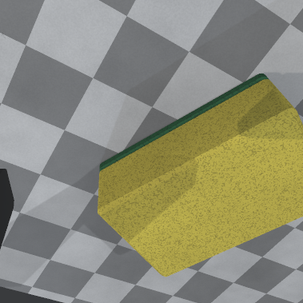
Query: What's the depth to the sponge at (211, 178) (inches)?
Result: 6.6 in
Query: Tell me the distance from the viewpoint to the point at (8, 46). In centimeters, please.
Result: 16.3 cm
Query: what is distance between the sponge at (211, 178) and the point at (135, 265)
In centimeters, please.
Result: 12.6 cm
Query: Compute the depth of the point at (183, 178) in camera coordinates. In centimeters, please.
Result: 16.7 cm
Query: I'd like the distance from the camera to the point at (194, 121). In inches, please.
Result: 7.2 in
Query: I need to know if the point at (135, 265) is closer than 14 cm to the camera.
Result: nope
